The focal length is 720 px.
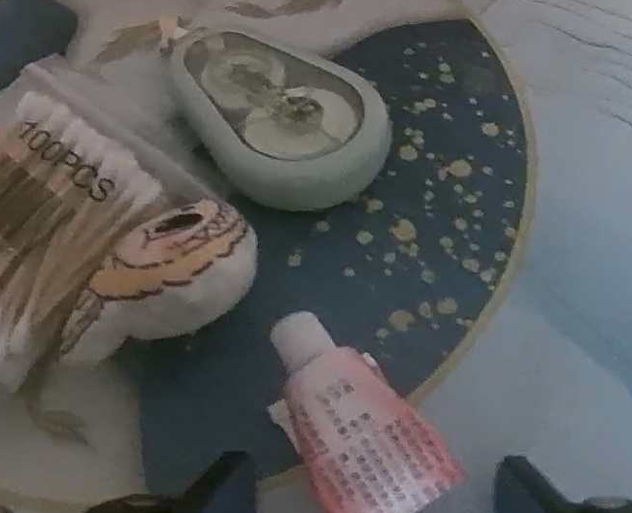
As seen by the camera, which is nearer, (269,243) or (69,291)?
(69,291)

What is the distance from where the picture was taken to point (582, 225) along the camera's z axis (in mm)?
201

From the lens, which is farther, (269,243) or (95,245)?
(269,243)

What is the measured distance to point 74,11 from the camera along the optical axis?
0.272 metres

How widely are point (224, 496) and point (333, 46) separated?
178mm

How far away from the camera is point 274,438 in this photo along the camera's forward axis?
17.2 centimetres

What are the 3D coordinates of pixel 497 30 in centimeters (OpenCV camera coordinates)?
(6.5, -8.4, 25.0)

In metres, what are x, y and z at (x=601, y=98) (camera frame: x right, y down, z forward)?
(0.096, -0.055, 0.230)

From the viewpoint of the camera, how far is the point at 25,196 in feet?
0.593

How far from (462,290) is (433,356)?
0.070ft

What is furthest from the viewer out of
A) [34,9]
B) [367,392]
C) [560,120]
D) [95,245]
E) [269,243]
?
[34,9]

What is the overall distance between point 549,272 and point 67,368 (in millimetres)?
134

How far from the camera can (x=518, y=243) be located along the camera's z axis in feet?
0.652

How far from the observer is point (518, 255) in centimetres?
19.7

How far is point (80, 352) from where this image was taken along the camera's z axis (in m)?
0.165

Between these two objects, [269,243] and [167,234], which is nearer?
[167,234]

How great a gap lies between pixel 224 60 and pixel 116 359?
0.102 meters

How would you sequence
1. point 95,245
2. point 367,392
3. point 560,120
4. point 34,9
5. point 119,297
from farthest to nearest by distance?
point 34,9
point 560,120
point 95,245
point 119,297
point 367,392

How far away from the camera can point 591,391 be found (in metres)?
0.173

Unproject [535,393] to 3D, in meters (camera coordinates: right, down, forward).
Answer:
(0.055, 0.034, 0.174)

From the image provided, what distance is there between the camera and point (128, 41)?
0.843 ft

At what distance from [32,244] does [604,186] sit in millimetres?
165

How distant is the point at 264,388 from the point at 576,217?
0.103 m
